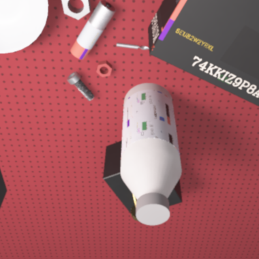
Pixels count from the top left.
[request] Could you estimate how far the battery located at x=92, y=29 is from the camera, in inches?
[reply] The battery located at x=92, y=29 sits about 15 inches away.
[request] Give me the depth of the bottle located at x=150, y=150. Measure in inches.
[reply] 13 inches or so.
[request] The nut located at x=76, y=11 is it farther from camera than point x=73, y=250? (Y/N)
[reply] N
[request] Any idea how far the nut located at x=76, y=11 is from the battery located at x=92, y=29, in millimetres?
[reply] It comes to 25 millimetres.
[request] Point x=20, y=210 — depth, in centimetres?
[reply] 59 centimetres or so.
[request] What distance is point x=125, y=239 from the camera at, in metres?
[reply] It's 0.64 metres away.
